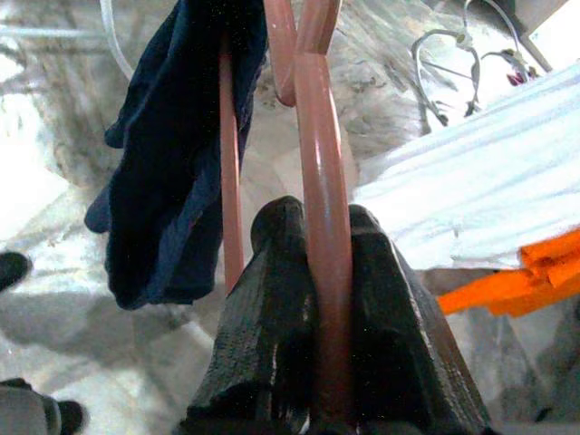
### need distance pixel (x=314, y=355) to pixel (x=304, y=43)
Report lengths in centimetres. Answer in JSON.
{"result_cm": 5.9}

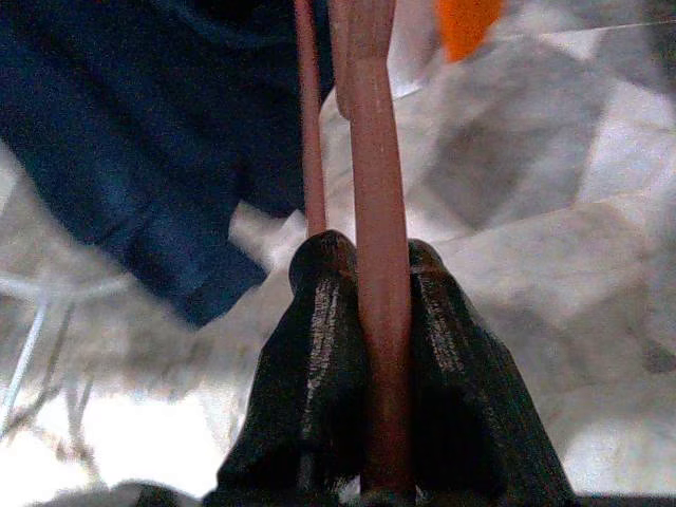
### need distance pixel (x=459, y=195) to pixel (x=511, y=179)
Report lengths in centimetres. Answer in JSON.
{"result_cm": 10.4}

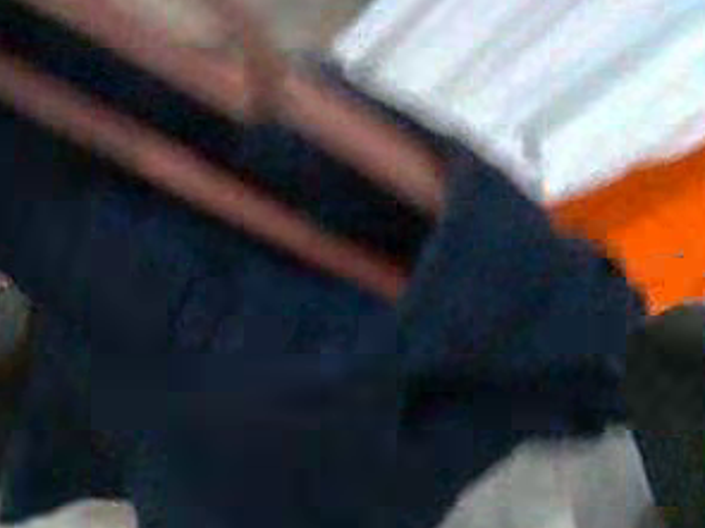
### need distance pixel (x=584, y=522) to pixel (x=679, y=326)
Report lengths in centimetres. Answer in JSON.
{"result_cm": 100.1}

